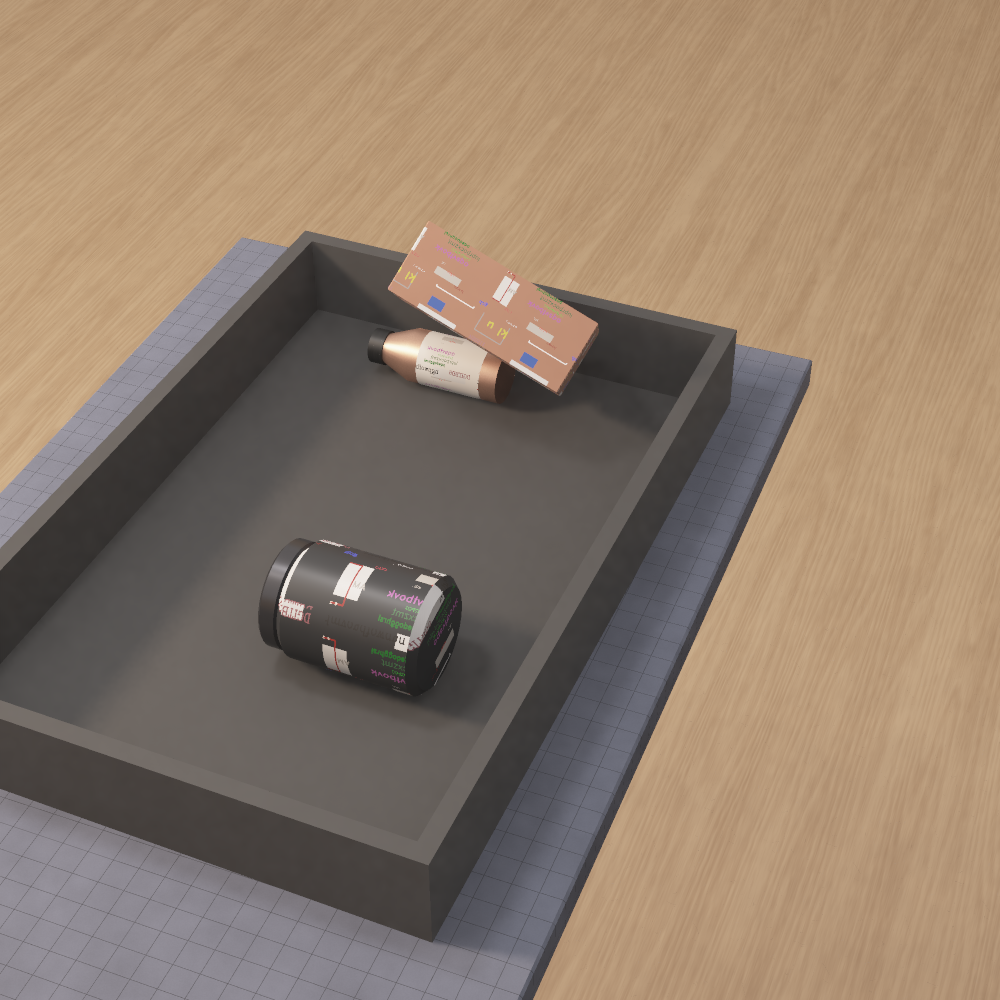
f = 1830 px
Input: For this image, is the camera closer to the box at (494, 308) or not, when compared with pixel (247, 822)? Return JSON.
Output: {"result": false}
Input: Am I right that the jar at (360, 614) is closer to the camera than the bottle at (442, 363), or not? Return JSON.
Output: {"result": true}
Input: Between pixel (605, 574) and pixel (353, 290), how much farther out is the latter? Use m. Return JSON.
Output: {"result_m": 0.33}
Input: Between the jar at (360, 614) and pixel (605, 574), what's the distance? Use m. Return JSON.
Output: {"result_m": 0.18}
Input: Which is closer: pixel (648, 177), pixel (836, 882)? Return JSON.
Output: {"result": "pixel (836, 882)"}
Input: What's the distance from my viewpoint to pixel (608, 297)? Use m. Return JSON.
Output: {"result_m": 3.30}
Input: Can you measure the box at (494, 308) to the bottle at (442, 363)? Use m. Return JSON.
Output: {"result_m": 0.12}
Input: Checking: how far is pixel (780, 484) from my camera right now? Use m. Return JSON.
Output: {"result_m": 2.89}
